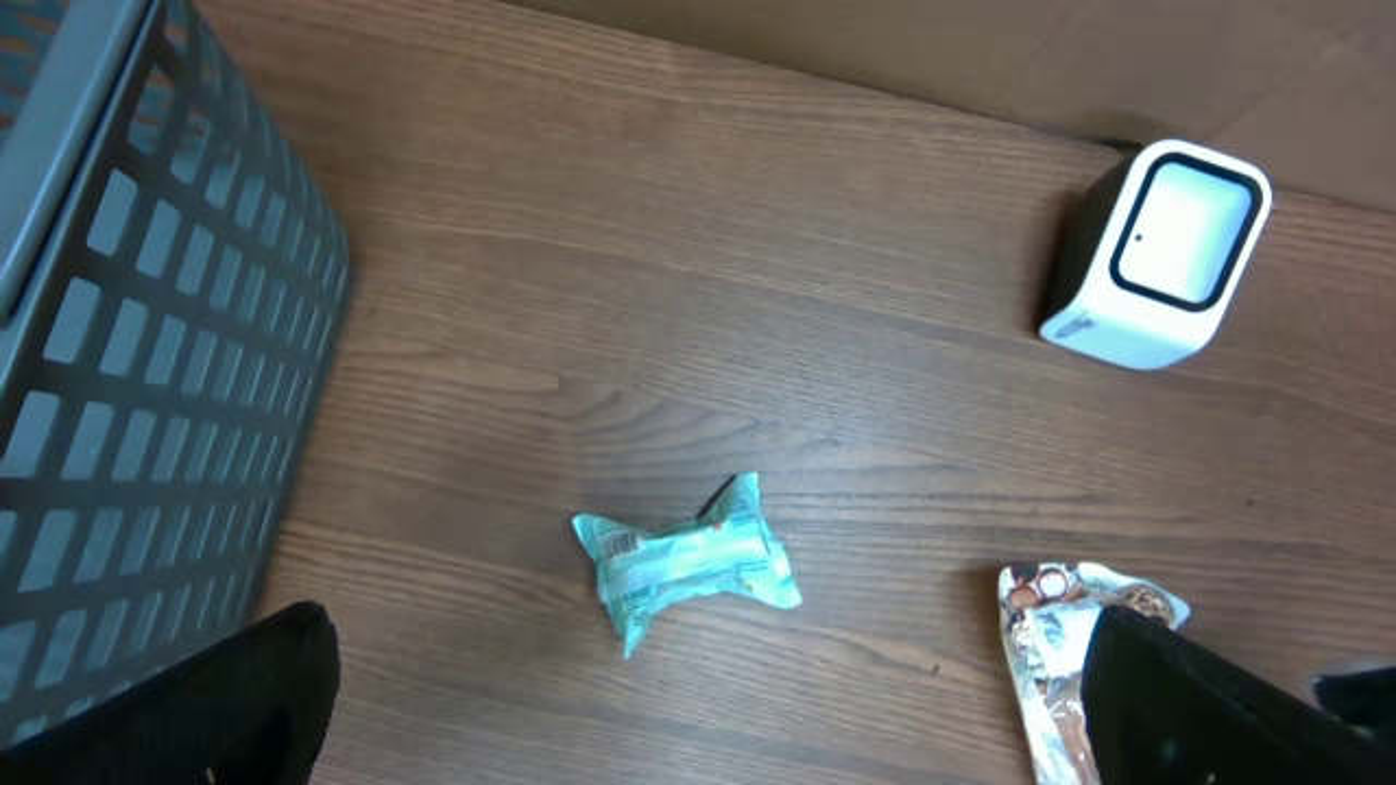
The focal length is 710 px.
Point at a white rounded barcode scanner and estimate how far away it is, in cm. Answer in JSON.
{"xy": [1174, 208], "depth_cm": 42.2}
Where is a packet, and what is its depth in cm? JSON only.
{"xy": [714, 554], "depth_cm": 40.7}
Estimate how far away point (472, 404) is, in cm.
45.4
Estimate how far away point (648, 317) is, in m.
0.471
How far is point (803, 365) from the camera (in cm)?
47.4
